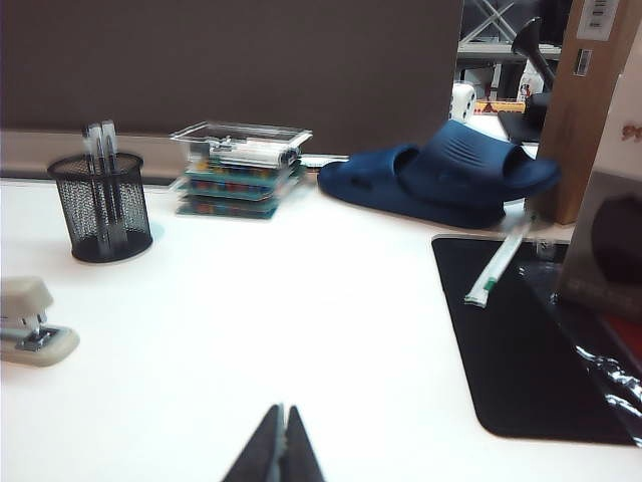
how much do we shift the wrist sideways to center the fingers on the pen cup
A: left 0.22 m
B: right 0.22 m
A

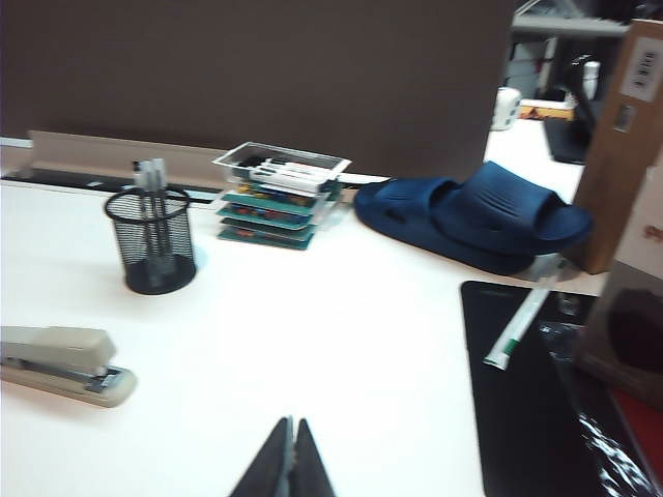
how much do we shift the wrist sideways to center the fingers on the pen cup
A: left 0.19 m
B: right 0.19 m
A

